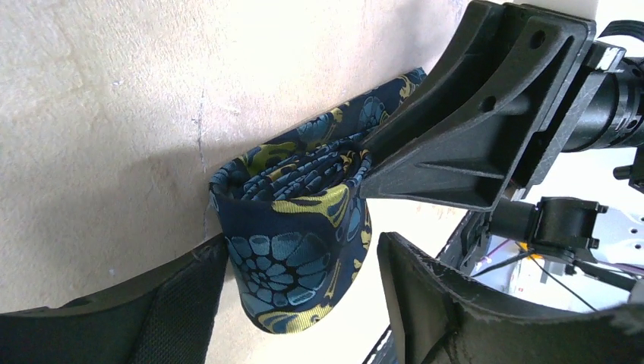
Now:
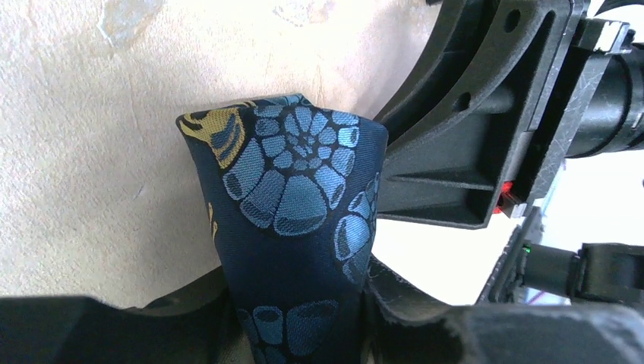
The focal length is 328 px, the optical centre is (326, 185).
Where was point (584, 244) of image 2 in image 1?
[543, 198]
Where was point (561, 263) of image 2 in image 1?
[523, 212]
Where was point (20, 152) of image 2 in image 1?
out of view
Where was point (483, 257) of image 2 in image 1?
hidden
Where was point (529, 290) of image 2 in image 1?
[494, 237]
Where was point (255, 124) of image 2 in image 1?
moved
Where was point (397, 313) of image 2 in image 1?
on the gripper
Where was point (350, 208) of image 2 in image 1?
moved
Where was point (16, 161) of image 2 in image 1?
out of view
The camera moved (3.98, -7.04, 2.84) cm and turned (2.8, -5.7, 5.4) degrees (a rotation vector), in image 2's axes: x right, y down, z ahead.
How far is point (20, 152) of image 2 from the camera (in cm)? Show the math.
Match in image 1: out of view, so can't triangulate
Depth ≈ 9.8 cm
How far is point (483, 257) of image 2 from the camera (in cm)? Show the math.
Match in image 1: hidden, so can't triangulate
Depth ≈ 39.5 cm
